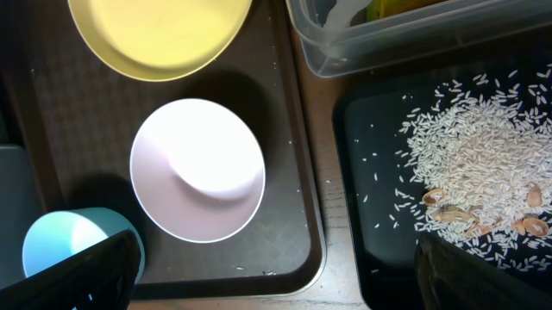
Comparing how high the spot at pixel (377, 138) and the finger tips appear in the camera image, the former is higher.
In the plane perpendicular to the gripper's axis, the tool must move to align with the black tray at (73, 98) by 21.5 cm to the left and 0.2 cm up.
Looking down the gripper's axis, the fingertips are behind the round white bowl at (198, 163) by 17.3 cm.
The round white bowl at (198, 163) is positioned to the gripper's left.
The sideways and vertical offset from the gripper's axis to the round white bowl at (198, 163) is 7.4 cm to the left and 5.1 cm down.
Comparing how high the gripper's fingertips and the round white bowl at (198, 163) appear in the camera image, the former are lower.
